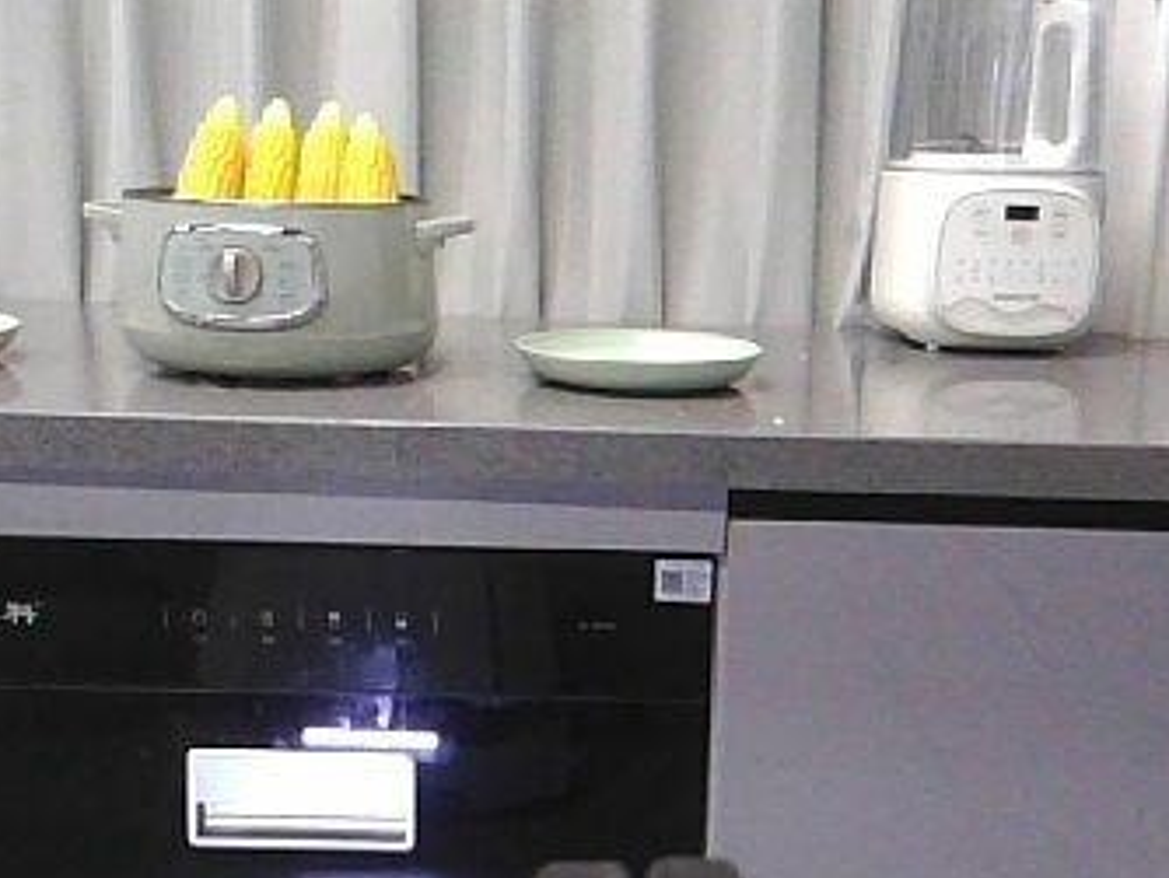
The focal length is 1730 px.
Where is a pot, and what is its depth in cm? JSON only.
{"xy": [260, 288], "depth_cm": 125.0}
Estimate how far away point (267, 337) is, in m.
1.263
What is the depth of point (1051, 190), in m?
1.564
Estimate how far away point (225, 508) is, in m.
1.195
